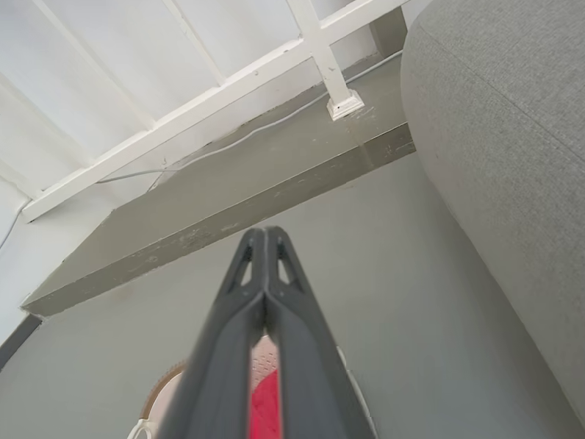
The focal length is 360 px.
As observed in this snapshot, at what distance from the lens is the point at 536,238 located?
0.256m

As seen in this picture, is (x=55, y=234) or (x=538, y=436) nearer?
(x=538, y=436)

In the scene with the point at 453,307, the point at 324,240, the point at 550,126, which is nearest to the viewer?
the point at 550,126

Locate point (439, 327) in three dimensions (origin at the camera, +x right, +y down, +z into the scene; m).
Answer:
(0.193, 0.143, 0.505)

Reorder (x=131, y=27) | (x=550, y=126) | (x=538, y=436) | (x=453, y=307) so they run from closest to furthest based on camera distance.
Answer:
(x=550, y=126)
(x=538, y=436)
(x=453, y=307)
(x=131, y=27)

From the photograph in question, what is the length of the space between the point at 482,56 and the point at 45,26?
95.5cm

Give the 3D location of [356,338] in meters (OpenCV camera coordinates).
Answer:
(0.092, 0.174, 0.545)

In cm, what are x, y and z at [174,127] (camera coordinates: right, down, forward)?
(-25.9, -20.1, 76.3)

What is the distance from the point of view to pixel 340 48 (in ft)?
3.048

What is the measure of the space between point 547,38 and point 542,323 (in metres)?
0.213

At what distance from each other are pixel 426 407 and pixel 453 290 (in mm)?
159

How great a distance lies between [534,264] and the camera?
272 millimetres

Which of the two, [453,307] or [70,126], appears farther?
[70,126]

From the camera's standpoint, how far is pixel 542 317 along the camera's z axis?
0.299 m

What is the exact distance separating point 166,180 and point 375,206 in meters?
0.613

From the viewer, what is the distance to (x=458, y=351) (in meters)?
0.479

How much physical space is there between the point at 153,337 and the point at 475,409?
0.583 metres

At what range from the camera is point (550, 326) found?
0.947 ft

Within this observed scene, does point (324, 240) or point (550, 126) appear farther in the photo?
point (324, 240)

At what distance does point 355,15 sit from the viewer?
2.191ft

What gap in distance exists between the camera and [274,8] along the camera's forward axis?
2.757ft

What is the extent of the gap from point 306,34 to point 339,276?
0.451 m

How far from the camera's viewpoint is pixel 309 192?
2.512 ft
